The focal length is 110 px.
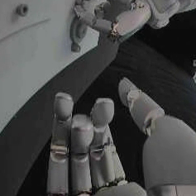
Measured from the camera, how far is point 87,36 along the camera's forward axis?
0.350 m

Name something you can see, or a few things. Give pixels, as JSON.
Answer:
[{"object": "white task board", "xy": [6, 30]}]

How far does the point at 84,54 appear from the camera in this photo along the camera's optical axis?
1.323ft

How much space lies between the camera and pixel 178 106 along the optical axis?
1.247 metres

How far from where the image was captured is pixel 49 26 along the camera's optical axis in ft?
0.649

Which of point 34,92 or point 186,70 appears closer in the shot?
point 34,92

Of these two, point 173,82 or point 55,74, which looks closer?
point 55,74

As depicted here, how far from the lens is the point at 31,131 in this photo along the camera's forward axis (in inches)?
10.29

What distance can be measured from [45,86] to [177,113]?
4.650 feet

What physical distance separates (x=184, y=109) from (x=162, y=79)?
58.7 centimetres

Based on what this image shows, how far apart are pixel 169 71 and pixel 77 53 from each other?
230.7 cm

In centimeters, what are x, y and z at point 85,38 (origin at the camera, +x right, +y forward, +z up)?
(-4.4, 34.2, 14.9)

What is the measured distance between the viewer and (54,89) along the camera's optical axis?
1.007 ft

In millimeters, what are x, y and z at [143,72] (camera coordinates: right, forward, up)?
(710, 1676, 346)

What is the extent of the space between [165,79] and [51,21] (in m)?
1.960

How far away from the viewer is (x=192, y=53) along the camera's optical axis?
213.3 centimetres

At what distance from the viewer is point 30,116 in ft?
0.801

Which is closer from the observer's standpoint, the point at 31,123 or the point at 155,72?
the point at 31,123
